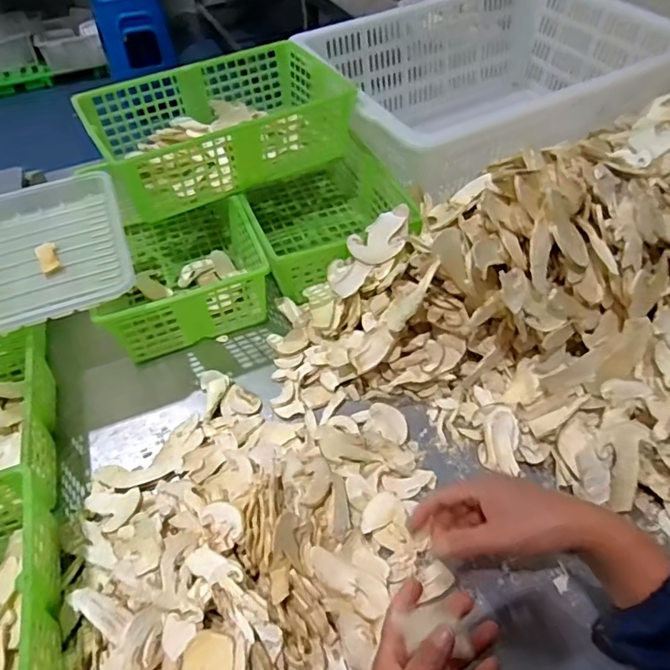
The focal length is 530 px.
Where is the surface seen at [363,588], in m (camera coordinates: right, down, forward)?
(0.026, 0.227, 0.476)

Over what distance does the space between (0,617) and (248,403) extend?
305 millimetres

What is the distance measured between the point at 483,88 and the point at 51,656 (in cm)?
118.0

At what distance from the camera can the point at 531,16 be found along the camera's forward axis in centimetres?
106.7

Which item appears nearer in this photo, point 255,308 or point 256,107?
point 255,308

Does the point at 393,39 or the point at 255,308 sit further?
the point at 393,39

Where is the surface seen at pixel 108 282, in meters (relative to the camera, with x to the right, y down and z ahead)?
(-0.269, -0.062, 0.636)

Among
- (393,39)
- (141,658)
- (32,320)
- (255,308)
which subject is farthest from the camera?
(393,39)

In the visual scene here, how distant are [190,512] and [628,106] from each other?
38.79 inches

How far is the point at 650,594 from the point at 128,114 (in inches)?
33.45

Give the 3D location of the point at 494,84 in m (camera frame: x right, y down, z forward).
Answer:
(0.332, -0.521, 1.116)

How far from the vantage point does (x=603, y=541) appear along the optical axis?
1.311 feet

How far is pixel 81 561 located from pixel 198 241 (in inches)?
19.68

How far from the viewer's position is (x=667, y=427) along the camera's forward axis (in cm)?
51.0

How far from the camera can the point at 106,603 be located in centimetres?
45.6

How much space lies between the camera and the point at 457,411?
621 millimetres

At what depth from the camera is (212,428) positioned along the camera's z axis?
0.616 metres

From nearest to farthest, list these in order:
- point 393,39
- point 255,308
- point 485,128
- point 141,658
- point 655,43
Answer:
point 141,658, point 255,308, point 655,43, point 393,39, point 485,128

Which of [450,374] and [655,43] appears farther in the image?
[655,43]

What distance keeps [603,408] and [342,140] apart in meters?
0.533

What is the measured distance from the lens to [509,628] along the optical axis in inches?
18.63

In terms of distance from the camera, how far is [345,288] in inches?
26.46

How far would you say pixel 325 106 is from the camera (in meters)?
0.804
